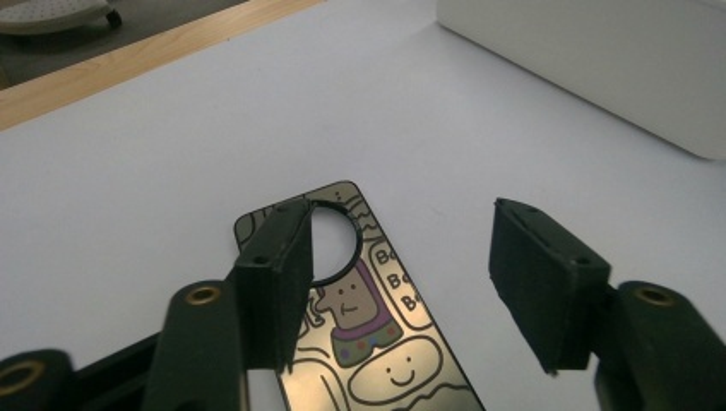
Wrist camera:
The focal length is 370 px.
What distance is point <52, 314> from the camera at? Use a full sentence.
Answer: Point <52, 314> sits 0.198 m from the camera.
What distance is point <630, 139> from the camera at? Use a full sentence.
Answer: Point <630, 139> sits 0.269 m from the camera.
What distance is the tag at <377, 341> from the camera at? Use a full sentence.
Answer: The tag at <377, 341> sits 0.180 m from the camera.
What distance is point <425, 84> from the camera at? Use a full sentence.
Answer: Point <425, 84> sits 0.309 m from the camera.
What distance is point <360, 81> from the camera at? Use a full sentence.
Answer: Point <360, 81> sits 0.312 m from the camera.
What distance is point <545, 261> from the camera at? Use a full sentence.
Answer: Point <545, 261> sits 0.078 m from the camera.
